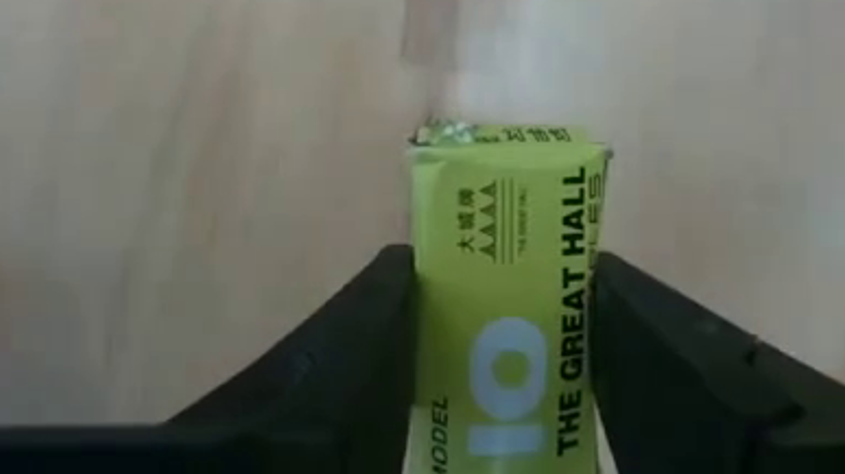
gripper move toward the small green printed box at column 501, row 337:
0.1 centimetres to the left; 0.1 centimetres down; 1.4 centimetres back
